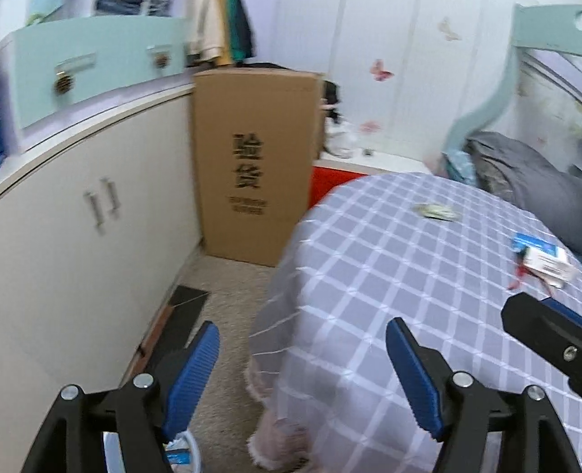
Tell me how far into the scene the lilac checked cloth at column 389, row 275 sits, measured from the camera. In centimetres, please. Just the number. 26.2
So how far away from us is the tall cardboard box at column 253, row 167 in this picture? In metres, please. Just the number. 0.995
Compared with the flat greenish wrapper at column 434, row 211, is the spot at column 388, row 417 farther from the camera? no
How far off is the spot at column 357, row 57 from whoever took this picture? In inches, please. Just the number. 49.7
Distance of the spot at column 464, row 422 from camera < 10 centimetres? yes
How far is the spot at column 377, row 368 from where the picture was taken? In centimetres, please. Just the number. 18.0
